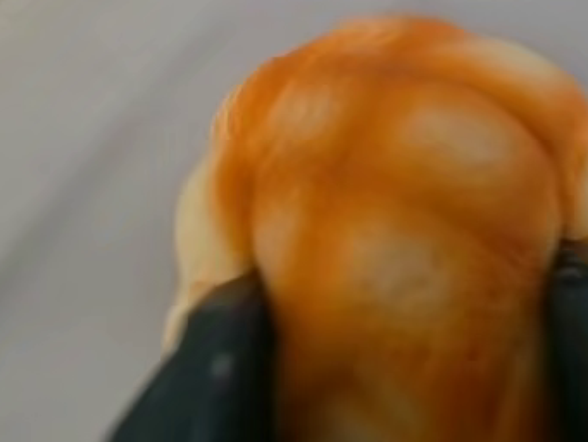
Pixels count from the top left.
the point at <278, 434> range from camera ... 8.0 cm
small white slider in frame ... No
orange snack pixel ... <399, 258>
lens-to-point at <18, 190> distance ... 12.7 cm
